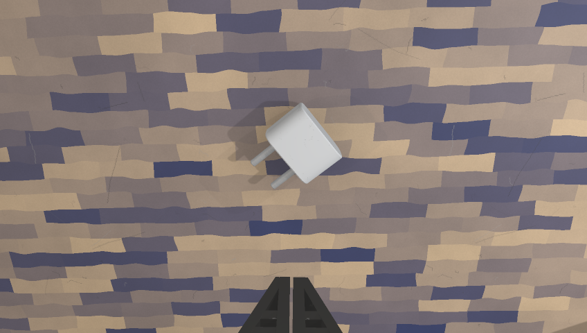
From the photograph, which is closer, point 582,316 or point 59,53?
point 59,53

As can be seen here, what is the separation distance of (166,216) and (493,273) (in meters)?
0.23

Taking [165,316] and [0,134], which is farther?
[165,316]

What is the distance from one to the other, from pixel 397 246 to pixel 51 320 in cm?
26.0

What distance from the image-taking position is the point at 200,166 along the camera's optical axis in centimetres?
25.0

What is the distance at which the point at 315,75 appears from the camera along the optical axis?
0.759ft

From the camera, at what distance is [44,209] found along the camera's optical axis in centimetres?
26.1

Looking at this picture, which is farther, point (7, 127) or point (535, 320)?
point (535, 320)

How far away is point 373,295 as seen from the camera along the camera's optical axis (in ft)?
0.93

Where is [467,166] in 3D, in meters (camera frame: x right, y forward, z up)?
(0.111, 0.249, 0.000)

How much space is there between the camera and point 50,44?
22.6cm

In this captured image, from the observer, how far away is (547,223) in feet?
0.86

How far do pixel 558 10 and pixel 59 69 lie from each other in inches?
11.39

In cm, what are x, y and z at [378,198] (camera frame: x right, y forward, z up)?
(5.6, 25.7, -2.1)

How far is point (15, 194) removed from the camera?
0.844ft

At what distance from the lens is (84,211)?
10.29 inches

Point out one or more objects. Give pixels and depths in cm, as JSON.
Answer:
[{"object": "plug", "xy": [300, 146], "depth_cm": 22.1}]

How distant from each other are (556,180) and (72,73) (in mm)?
309
